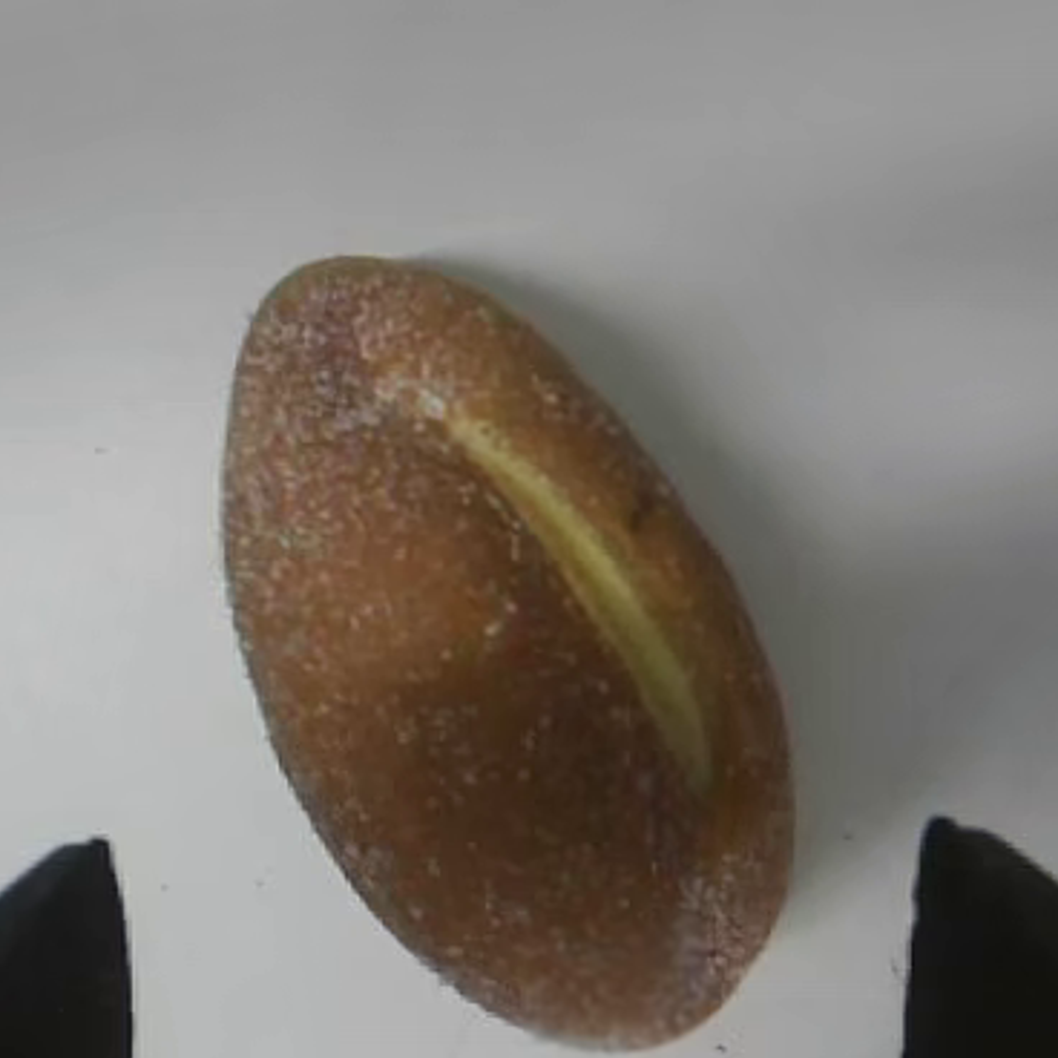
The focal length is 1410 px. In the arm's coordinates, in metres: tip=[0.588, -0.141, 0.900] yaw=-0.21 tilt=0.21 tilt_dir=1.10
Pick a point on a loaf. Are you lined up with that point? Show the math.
Loaf: pixel (504, 648)
Spot straight below the gripper: (489, 773)
Error right in the picture: about 0.002 m
Error up in the picture: about 0.014 m
Picture right, in the arm's axes = (cos(yaw), sin(yaw)) = (cos(-0.21), sin(-0.21)) = (0.978, -0.208)
Picture up, in the arm's axes = (-sin(yaw), cos(yaw)) = (0.208, 0.978)
Move = error right * picture right + error up * picture up = 0.002 * (0.978, -0.208) + 0.014 * (0.208, 0.978) = (0.005, 0.013) m
New position = tip + move = (0.588, -0.141) + (0.005, 0.013) = (0.593, -0.128) m
Length of the move = sqrt(0.005^2 + 0.013^2) = 0.014 m
Lined up (within 0.02 m)? 0.014 < 0.02, so yes
